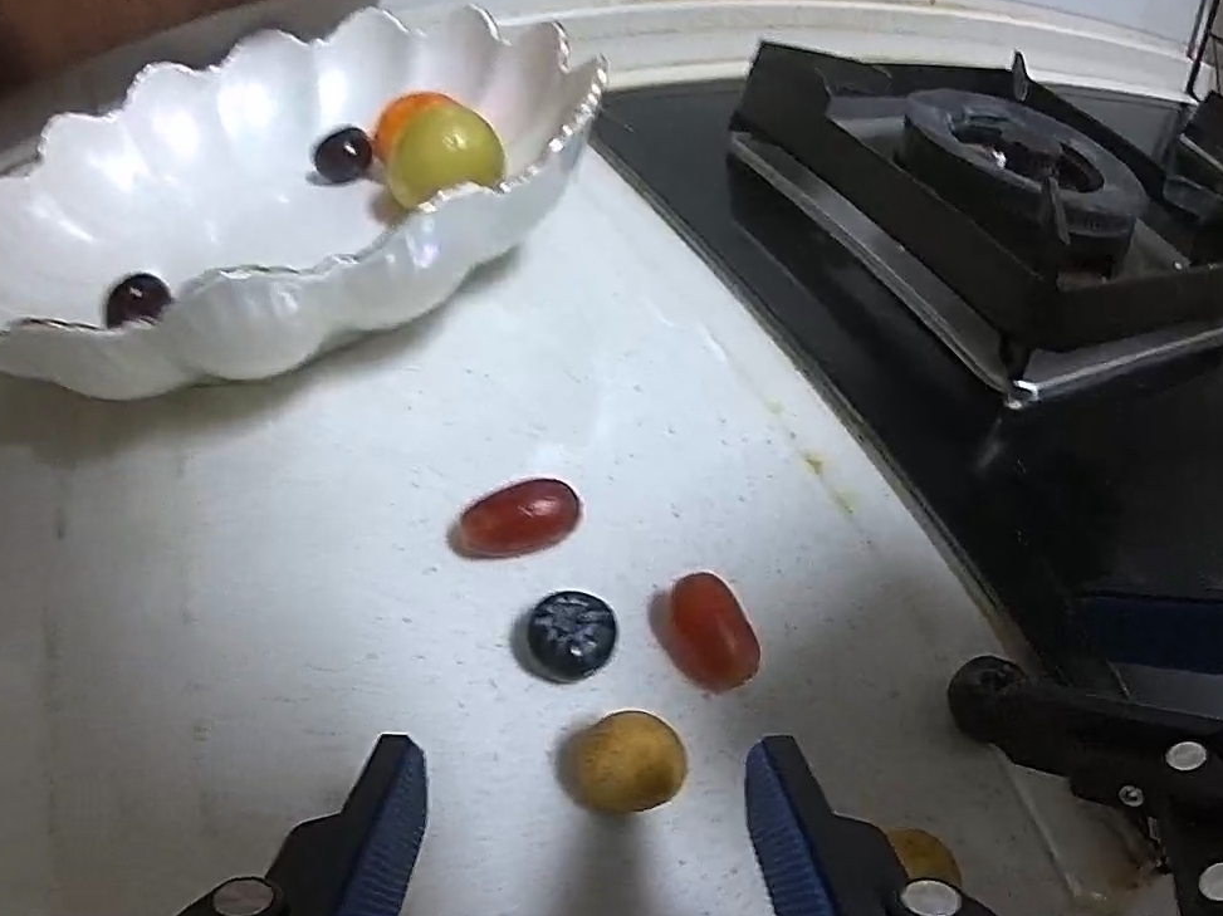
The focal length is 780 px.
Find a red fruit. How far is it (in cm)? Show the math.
Location: (533, 514)
Opposite edges: (455, 540), (578, 499)
Apparent size = √((578 - 455)² + (540 - 499)²) = 130 px
Real size ≈ 3.4 cm
Depth = focal length · real size / apparent size = 780 · 3.4 / 130 = 20.4 cm
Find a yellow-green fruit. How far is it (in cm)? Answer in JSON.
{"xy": [443, 146], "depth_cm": 26.1}
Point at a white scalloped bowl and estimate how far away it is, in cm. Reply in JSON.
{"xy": [191, 185], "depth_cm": 32.3}
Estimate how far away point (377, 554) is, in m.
0.21
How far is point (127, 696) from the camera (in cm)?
18.3
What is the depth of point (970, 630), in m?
0.19
